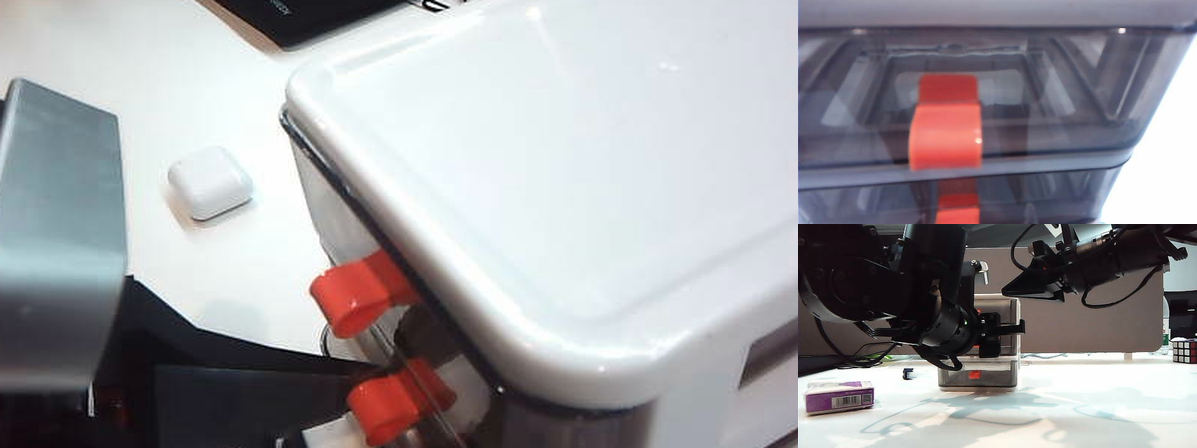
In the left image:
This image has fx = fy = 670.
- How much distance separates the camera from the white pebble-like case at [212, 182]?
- About 40.9 cm
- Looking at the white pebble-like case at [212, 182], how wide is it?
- About 4.2 cm
